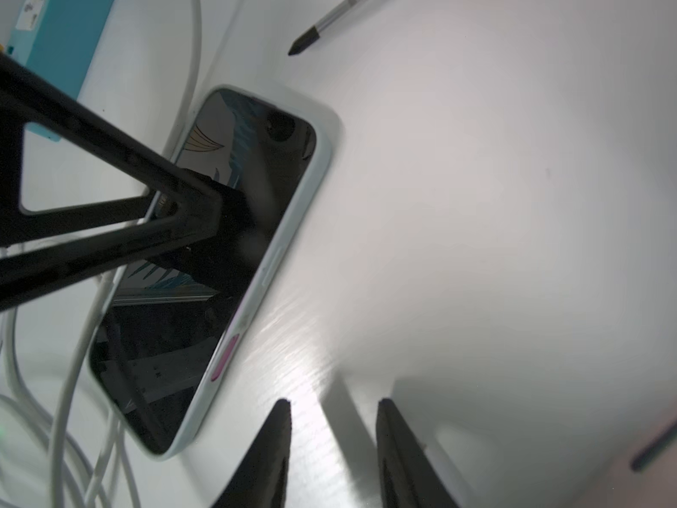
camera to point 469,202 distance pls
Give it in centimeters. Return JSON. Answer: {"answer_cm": 9.9}
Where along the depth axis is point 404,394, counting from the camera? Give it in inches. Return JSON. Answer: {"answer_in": 3.9}
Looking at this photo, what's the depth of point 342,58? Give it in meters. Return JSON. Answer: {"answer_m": 0.126}
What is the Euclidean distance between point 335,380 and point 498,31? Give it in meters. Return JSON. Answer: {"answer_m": 0.131}
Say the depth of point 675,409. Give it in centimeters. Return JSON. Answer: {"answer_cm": 7.4}
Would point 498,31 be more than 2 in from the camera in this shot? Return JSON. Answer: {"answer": true}
